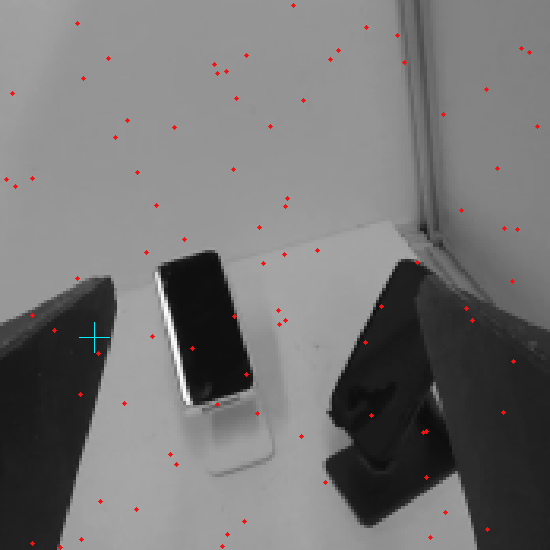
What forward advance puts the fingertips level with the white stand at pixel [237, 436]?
0.090 m

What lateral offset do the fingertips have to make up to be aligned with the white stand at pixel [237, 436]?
left: 0.030 m

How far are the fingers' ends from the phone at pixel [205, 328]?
0.367 m

